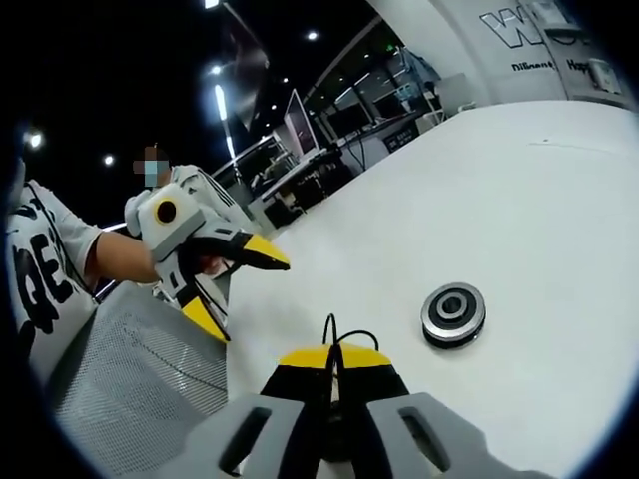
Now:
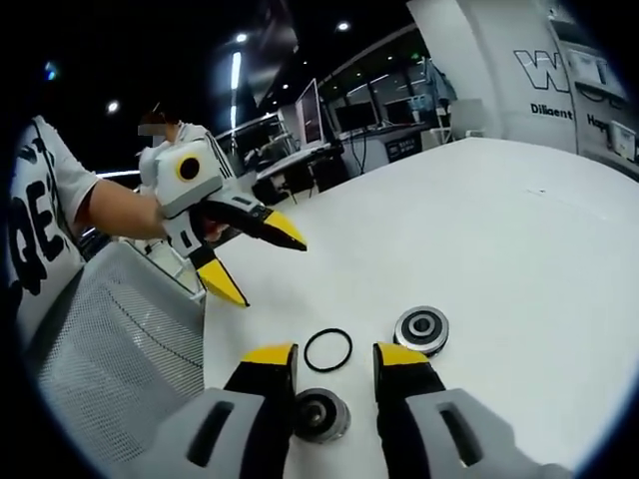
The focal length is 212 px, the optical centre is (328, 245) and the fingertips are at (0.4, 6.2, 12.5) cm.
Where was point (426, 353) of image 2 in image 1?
[462, 338]
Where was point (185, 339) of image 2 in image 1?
[208, 366]
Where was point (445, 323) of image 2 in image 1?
[480, 299]
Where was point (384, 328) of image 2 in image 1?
[410, 318]
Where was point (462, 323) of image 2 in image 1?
[496, 297]
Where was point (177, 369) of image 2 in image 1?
[203, 396]
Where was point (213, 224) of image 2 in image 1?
[207, 259]
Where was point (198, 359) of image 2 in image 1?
[223, 385]
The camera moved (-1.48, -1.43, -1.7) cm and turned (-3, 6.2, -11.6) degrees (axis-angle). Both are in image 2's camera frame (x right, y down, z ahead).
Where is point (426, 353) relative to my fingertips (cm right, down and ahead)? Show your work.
Same point in image 1: (462, 338)
Lens distortion: too large to triangulate
Depth by eye ≈ 12.5 cm
Right of the camera ≈ 7.0 cm
Down from the camera ≈ 7.7 cm
From the fingertips = (right, down, depth) − fingertips = (7.0, 7.7, 12.5) − (0.4, 6.2, 12.5) = (6.6, 1.5, 0.0) cm
Is that point where the fingertips would close? no
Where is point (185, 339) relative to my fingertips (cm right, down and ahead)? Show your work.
Same point in image 1: (208, 366)
Lens distortion: noticeable, but triangulation still works here
Without the rotation = (208, 366) rotated by (3, -6.2, 11.6) degrees = (157, 330)
Disparity in x = 157 − 185 = -28 px
Pixels from centre = 157 − 328 = -171 px
Depth = (focal length × move right − pixels from centre × move ahead) / disparity = (212 × (-1.48) − (-171) × (-1.7)) / (-28) = (-313.76 − 290.7) / (-28) = -604.46 / (-28) = 21.6 cm
Right of the camera ≈ -19.2 cm
Down from the camera ≈ 12.6 cm
From the fingertips = (right, down, depth) − fingertips = (-19.2, 12.6, 21.6) − (0.4, 6.2, 12.5) = (-19.6, 6.4, 9.1) cm
Is that point where the fingertips would close? no
